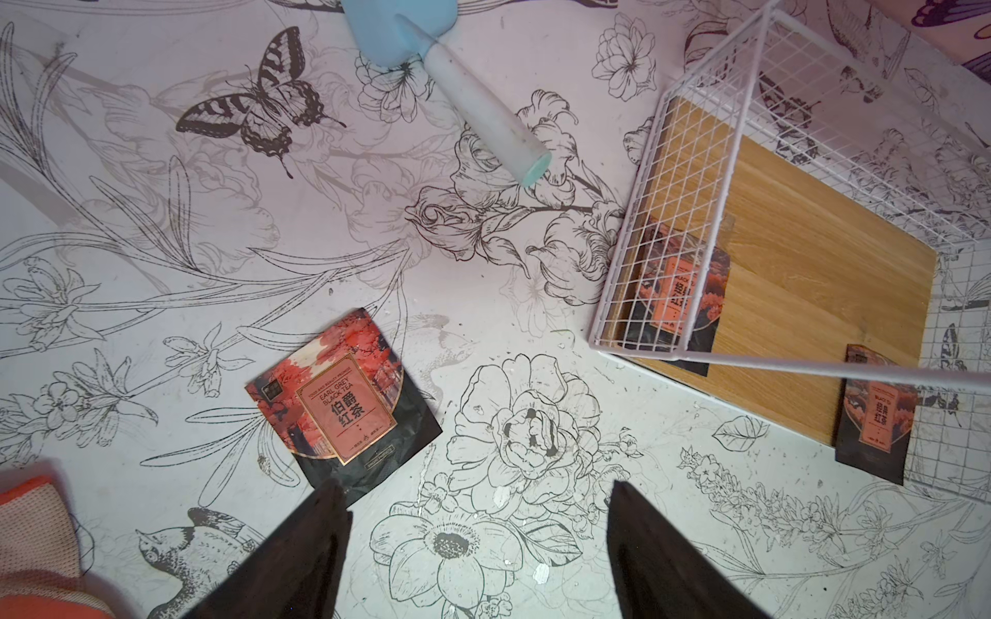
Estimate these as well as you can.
**Question:** State the gripper-frame displacement from the fingertips to the light blue trowel. [inches] Round it. Say it as you would aloud.
**Answer:** left: two inches / up: five inches / forward: eight inches

